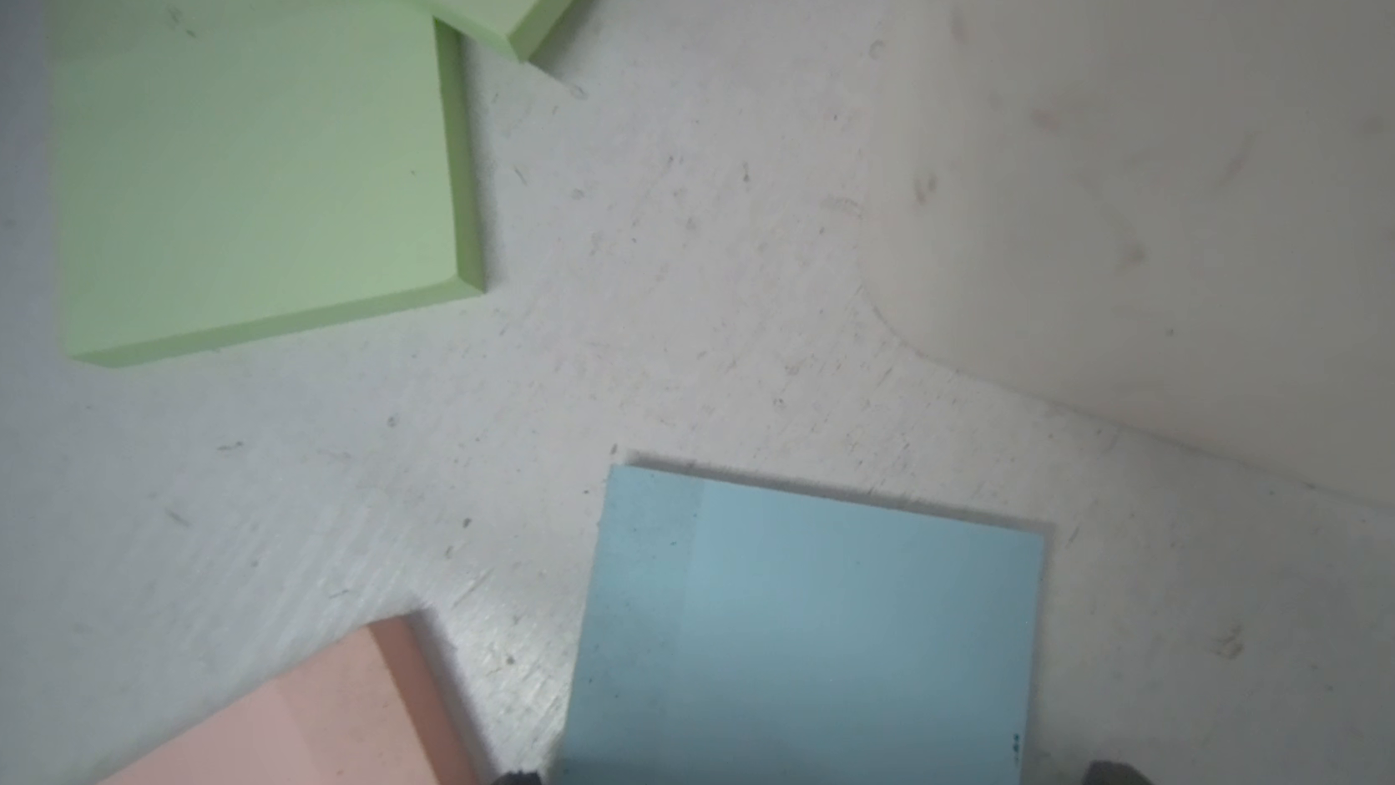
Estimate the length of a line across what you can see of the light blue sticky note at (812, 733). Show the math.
Physical size ~ 7.8 cm
Edge pixels: (570, 706), (1018, 757)
Apparent size = sqrt((1018 - 570)**2 + (757 - 706)**2) = 451 px
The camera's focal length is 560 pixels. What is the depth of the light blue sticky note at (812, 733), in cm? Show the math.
Distance = focal length * physical size / apparent size = 560 * 7.8 / 451 = 9.7 cm
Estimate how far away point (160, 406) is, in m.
0.110
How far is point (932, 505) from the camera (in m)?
0.100
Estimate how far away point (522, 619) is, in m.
0.103
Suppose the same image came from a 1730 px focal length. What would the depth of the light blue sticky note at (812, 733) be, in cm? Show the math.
Distance = focal length * physical size / apparent size = 1730 * 7.8 / 451 = 29.9 cm
